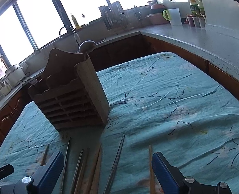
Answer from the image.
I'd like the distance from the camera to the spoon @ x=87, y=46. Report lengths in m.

0.257

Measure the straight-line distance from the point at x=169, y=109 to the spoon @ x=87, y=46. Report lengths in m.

0.210

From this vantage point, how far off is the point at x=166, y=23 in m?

1.267

